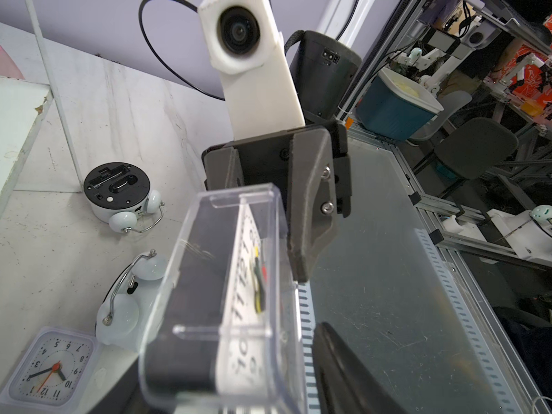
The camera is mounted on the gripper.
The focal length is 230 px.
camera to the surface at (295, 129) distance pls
roughly 151 millimeters
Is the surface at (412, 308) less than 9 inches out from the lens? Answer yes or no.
no
